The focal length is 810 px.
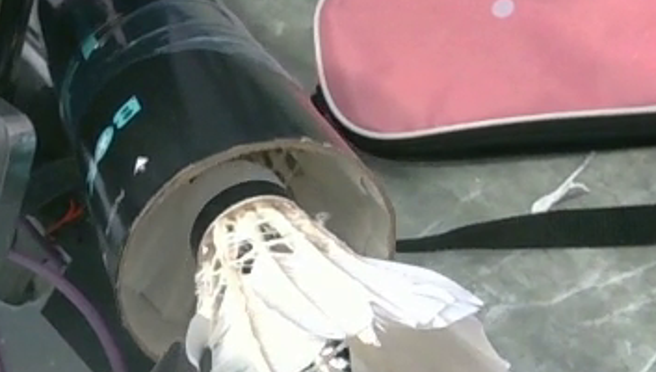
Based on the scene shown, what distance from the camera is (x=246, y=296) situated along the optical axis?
0.463 feet

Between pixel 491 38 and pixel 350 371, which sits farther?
pixel 491 38

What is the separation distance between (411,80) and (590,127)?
0.088 m

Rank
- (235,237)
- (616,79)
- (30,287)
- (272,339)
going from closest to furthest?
(272,339), (235,237), (616,79), (30,287)

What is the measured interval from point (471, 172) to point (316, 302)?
29.3 centimetres

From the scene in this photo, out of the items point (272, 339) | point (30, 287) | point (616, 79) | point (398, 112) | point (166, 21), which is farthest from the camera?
point (30, 287)

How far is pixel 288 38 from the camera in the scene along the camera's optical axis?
0.472 metres

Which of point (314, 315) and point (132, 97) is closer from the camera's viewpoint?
point (314, 315)

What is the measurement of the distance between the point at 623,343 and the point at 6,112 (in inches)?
12.02

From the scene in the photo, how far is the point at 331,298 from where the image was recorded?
141 millimetres

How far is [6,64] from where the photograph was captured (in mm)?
210

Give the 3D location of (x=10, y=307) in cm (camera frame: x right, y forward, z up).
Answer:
(-21.9, 52.9, -8.3)

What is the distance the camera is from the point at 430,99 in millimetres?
415

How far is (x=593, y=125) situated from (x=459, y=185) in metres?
0.070

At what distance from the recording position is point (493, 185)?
1.370 feet

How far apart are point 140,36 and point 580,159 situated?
25.3 cm

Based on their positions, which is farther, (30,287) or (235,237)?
(30,287)

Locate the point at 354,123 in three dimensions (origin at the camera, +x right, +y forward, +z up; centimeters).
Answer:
(1.2, 42.4, 3.1)

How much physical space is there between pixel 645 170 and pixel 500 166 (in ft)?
0.214

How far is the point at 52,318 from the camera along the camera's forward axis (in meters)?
0.510

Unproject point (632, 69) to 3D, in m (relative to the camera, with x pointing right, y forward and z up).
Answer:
(0.135, 0.386, 0.051)

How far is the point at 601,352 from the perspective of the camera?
388 mm

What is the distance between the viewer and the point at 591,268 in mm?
395
